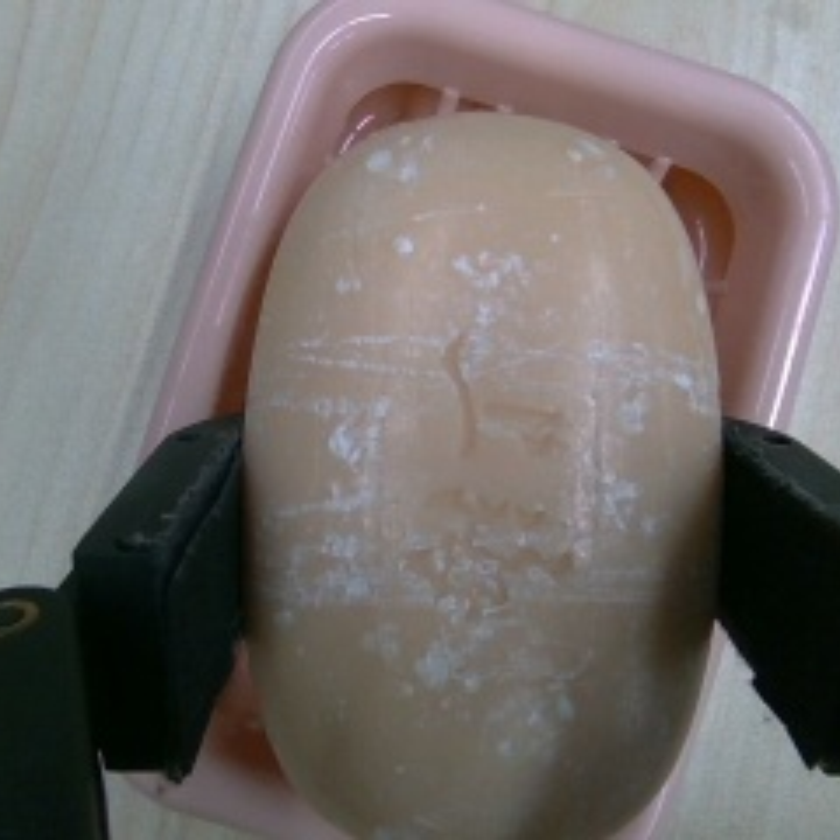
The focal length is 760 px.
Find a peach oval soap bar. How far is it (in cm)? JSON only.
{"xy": [484, 411], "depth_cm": 7.4}
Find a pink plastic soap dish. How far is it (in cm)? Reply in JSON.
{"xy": [386, 61], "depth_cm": 11.4}
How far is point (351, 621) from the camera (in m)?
0.074
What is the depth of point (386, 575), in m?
0.073
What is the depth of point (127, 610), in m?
0.066
